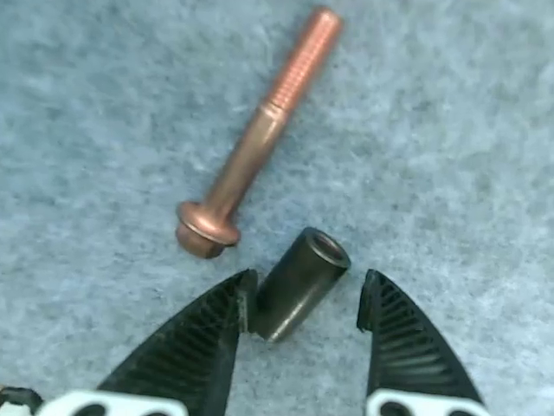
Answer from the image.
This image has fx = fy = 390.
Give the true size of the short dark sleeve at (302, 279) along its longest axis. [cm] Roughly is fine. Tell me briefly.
Judging from the image, the short dark sleeve at (302, 279) is about 4 centimeters long.
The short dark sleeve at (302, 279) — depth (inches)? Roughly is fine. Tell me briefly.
The z-distance from the camera to the short dark sleeve at (302, 279) is 4 inches.
